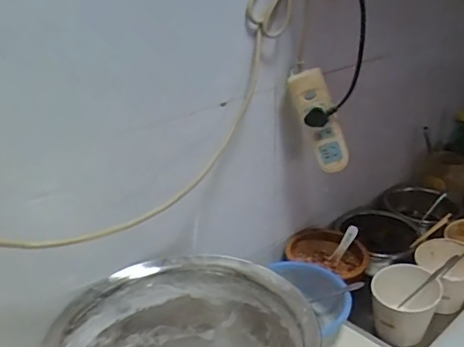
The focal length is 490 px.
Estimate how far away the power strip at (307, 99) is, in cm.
79.6
